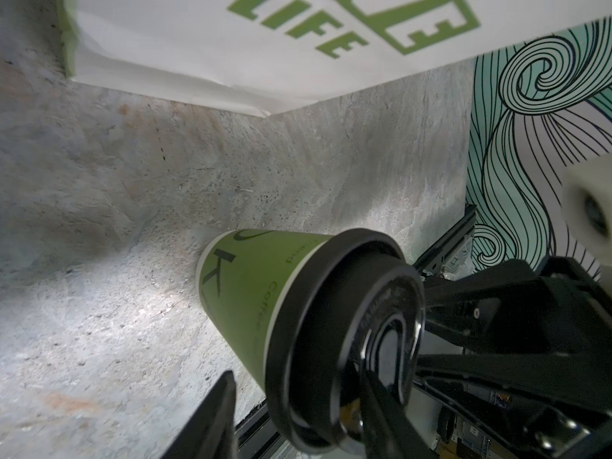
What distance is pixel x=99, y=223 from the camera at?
That's 12.8cm.

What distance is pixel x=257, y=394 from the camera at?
That's 22.0cm.

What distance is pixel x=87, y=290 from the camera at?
That's 12.8cm.

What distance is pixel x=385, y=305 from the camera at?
That's 9.8cm.

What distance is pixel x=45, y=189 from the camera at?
That's 11.3cm.

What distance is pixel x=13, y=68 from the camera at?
That's 10.2cm.

